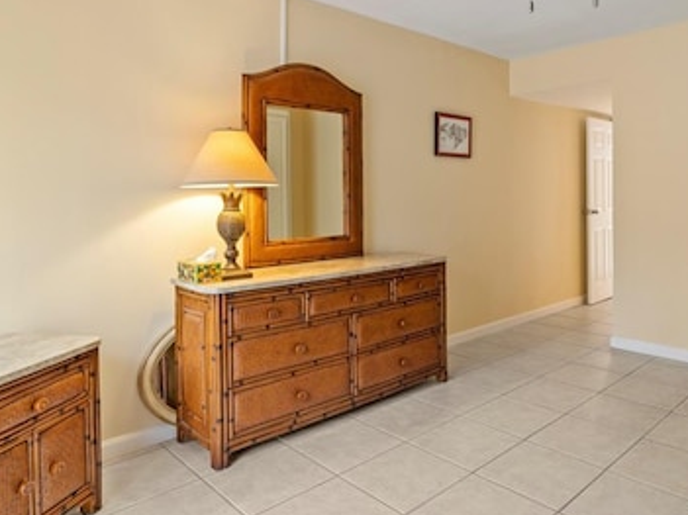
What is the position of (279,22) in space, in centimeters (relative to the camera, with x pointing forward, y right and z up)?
(306, -36, 142)

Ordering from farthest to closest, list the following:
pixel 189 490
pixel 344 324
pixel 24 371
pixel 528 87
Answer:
pixel 528 87 → pixel 344 324 → pixel 189 490 → pixel 24 371

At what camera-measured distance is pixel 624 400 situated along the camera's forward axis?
287 cm

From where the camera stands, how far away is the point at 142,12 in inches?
104

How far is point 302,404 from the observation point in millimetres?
2739

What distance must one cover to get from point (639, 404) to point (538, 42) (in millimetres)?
2787

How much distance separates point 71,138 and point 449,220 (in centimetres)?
258

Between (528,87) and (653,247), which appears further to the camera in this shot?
(528,87)

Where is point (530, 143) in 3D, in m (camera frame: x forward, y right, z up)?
(4.61, 1.81, 1.10)

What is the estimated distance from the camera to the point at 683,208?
131 inches

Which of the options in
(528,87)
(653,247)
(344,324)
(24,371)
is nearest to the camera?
(24,371)

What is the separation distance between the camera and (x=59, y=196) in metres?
2.56

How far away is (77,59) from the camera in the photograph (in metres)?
2.53

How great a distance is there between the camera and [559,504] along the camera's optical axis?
199cm

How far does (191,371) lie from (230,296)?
18.3 inches

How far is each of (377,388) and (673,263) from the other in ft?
7.75

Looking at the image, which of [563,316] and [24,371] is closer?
[24,371]

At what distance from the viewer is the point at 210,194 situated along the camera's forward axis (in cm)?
296

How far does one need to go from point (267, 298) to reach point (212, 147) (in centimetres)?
79

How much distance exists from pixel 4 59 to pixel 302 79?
1.40m

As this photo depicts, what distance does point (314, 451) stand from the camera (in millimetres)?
2618

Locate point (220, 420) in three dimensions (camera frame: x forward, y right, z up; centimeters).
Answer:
(250, -51, -71)
